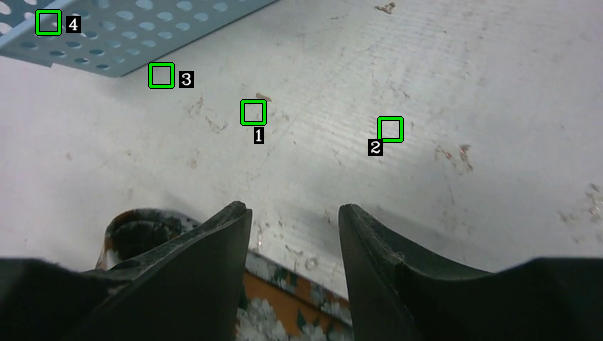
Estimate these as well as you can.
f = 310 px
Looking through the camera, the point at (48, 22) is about 16.3 centimetres away.
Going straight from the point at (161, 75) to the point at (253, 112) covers 8.7 centimetres.
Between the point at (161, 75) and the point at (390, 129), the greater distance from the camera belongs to the point at (161, 75).
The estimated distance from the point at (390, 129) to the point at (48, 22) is 19.6 centimetres.
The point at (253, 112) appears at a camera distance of 20.9 centimetres.
